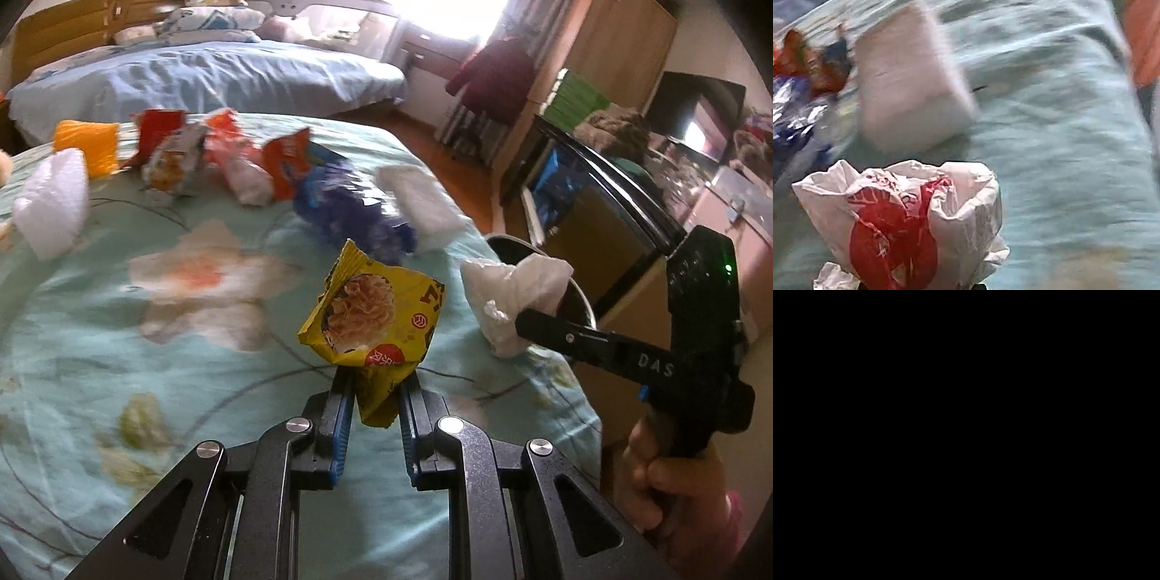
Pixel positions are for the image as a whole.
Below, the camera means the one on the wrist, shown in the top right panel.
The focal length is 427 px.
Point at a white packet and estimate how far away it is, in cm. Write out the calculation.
Pixel: (909, 78)
Opposite edges: (857, 107), (956, 58)
Span in the image = √((956 − 857)² + (107 − 58)²) = 110 px
True span ≈ 5.2 cm
Depth = focal length × true span ÷ span in the image = 427 × 5.2 ÷ 110 = 20.2 cm
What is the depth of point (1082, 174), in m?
0.15
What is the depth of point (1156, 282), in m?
0.11
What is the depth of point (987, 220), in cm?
10.9
